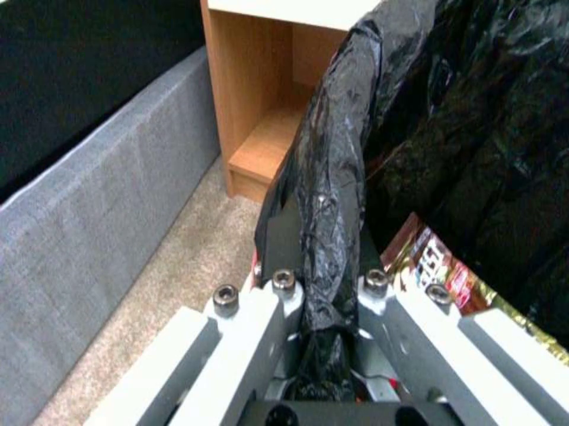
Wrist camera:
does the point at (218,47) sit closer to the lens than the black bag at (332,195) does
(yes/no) No
